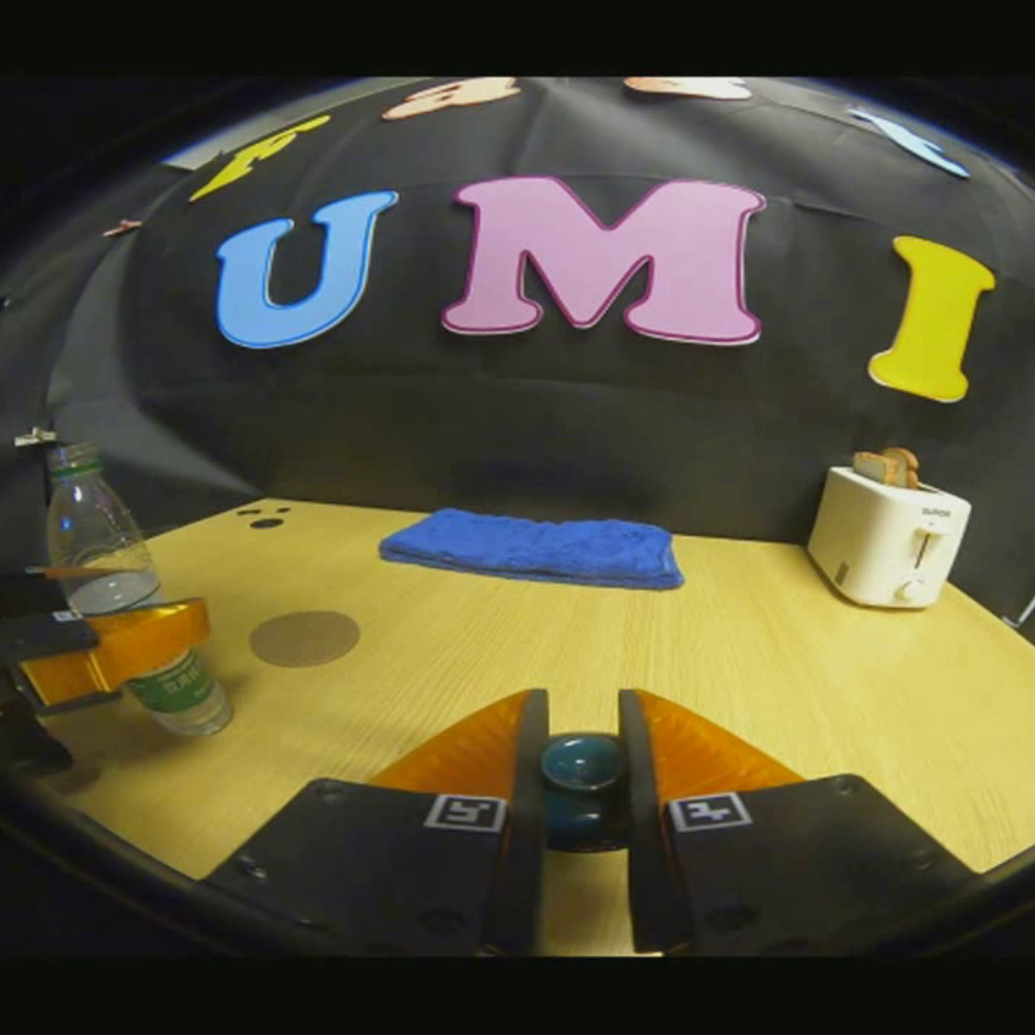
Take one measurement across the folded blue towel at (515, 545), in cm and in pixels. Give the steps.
True span ≈ 36.4 cm
Edges: (389, 534), (676, 559)
Apparent span = √((676 - 389)² + (559 - 534)²) = 288 px
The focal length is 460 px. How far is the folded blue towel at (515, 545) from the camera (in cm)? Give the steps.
Distance = focal length · true span / apparent span = 460 · 36.4 / 288 = 58.1 cm
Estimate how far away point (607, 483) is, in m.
0.630
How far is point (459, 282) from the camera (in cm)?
50.6
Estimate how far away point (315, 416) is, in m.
0.619
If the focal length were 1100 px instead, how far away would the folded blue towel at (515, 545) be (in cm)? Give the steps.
Distance = focal length · true span / apparent span = 1100 · 36.4 / 288 = 139.0 cm
